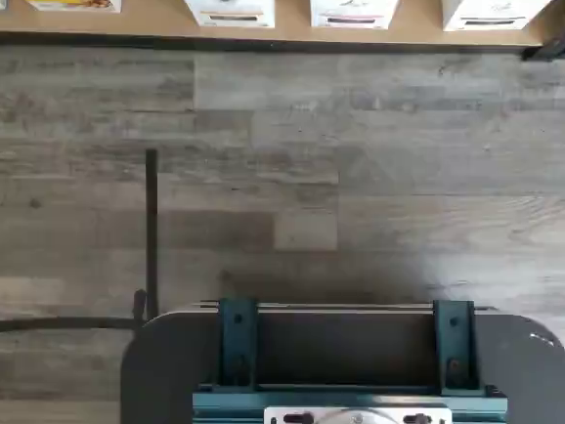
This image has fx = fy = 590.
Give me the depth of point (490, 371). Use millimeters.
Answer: 653 mm
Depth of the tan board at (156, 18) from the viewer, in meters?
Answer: 0.942 m
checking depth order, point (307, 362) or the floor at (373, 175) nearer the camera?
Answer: point (307, 362)
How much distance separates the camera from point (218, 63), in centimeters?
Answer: 101.0 cm
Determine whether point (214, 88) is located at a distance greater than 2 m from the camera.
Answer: no
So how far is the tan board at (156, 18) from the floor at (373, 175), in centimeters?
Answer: 42.7 cm
